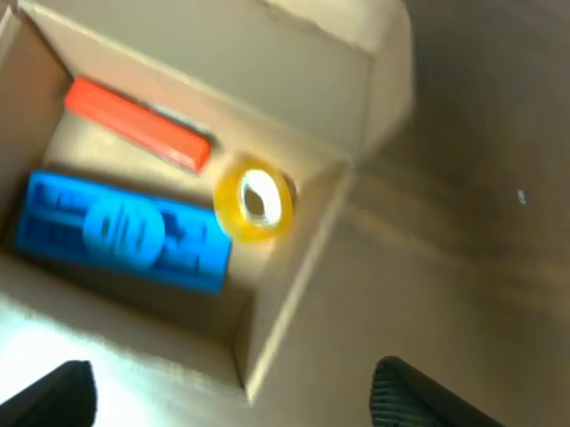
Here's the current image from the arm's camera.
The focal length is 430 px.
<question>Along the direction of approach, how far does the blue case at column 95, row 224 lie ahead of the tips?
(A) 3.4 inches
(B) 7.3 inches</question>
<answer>B</answer>
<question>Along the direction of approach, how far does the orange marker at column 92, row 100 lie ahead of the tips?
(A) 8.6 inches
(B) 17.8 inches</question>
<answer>A</answer>
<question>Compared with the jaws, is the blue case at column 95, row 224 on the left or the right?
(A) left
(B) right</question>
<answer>A</answer>
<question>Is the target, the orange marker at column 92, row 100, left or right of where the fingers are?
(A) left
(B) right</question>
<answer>A</answer>
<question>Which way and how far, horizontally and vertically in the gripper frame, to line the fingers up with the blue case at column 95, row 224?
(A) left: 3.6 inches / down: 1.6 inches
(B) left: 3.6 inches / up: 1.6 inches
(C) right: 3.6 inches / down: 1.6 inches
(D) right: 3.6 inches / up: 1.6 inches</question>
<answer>A</answer>
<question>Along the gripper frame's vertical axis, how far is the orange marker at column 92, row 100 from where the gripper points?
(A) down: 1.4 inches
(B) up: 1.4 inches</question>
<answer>B</answer>
